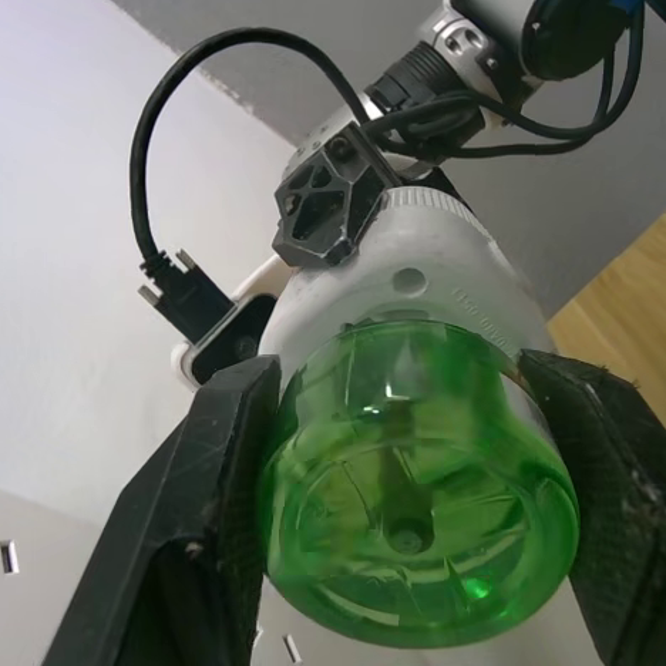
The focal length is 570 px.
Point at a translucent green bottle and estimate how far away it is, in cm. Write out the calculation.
Location: (417, 495)
Edges: (262, 483), (569, 483)
Span in pixels = 569 - 262 = 307 px
Actual span ≈ 3.9 cm
Depth = focal length · actual span / span in pixels = 570 · 3.9 / 307 = 7.2 cm
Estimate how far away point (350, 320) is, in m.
0.106
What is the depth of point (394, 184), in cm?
12.8
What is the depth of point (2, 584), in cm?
15.7
